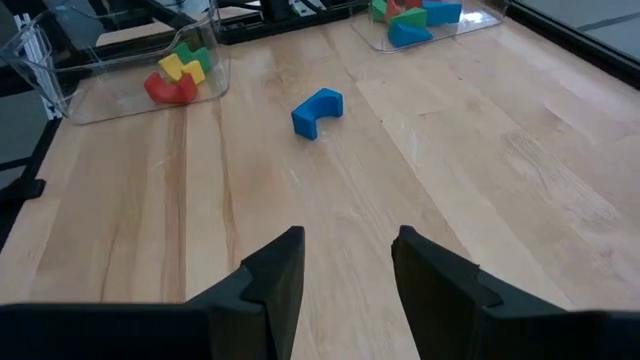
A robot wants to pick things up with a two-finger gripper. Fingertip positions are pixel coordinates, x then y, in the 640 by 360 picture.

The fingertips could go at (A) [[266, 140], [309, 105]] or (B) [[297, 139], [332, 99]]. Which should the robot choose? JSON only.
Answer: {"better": "B", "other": "slips"}

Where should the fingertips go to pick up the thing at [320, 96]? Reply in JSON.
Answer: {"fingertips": [[298, 138], [344, 102]]}

